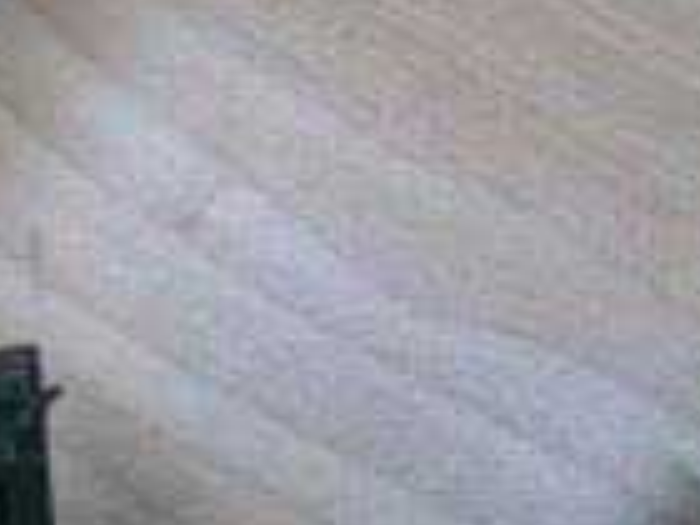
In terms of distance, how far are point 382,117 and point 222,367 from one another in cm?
3.9

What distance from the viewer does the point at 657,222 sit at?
0.416 feet

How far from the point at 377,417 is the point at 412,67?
1.91 inches

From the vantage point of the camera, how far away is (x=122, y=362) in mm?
115

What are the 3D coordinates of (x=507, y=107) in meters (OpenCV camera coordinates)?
(0.019, -0.019, 0.135)

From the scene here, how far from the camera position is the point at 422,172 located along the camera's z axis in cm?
13.0

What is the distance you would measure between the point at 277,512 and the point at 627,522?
35 mm

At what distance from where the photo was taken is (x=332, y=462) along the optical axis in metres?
0.110

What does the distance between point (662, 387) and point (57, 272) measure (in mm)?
67

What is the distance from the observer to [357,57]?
139 mm

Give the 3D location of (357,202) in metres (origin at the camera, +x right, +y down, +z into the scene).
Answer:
(0.001, -0.007, 0.127)

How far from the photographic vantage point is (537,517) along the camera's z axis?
0.107 meters

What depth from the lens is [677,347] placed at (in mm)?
118

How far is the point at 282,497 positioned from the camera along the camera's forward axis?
0.107m

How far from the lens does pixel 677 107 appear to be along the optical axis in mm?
136

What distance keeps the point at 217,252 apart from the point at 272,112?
2.1cm

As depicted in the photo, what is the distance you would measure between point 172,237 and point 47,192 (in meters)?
0.016

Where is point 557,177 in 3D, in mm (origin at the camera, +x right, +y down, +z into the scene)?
(24, -10, 130)

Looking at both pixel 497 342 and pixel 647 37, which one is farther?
pixel 647 37
